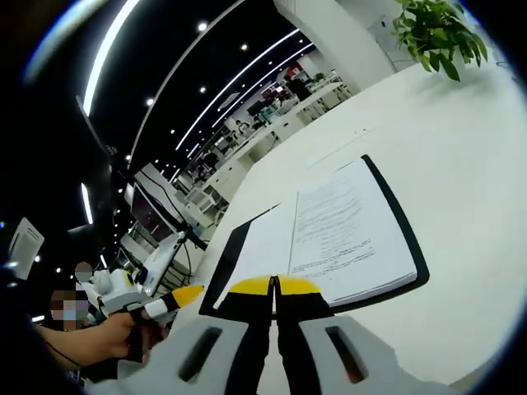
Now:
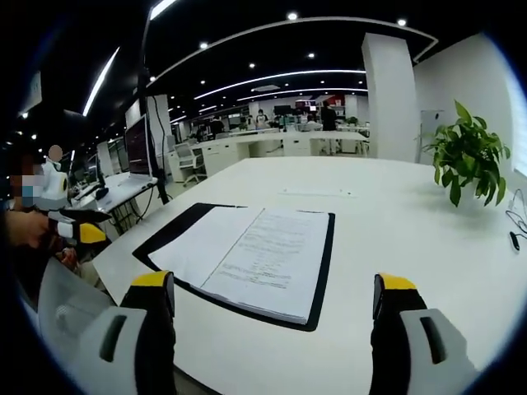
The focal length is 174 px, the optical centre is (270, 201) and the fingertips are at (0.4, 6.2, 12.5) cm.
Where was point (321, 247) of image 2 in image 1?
[378, 189]
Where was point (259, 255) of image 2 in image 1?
[323, 237]
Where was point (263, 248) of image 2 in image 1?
[323, 228]
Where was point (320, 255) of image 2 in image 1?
[383, 197]
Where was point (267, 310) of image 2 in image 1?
[371, 290]
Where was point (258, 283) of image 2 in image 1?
[342, 266]
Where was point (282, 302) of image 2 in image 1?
[381, 270]
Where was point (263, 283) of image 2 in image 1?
[346, 264]
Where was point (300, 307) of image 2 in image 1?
[403, 262]
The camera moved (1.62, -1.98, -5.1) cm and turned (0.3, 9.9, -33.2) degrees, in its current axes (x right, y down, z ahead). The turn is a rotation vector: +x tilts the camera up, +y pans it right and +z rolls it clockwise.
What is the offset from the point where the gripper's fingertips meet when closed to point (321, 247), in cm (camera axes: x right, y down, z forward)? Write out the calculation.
In image 1: (378, 189)
Lens distortion: too large to triangulate
Depth by eye: about 32.4 cm
Right of the camera: about 10.0 cm
Down from the camera: about 9.0 cm
From the fingertips = (right, down, depth) - fingertips = (10.0, 9.0, 32.4) - (0.4, 6.2, 12.5) = (9.6, 2.8, 19.9) cm
If I closed now, would that point be between the fingertips? no
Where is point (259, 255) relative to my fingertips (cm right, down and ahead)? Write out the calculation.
In image 1: (323, 237)
Lens distortion: small
Corrected for the turn = (323, 237) rotated by (-0.3, -9.9, 33.2) degrees = (266, 251)
Shift in x = 266 - 259 = 7 px, too small to triangulate
Depth by eye: about 32.5 cm
Right of the camera: about -2.1 cm
Down from the camera: about 10.5 cm
From the fingertips = (right, down, depth) - fingertips = (-2.1, 10.5, 32.5) - (0.4, 6.2, 12.5) = (-2.5, 4.3, 20.0) cm
If I closed now, would that point be between the fingertips? no
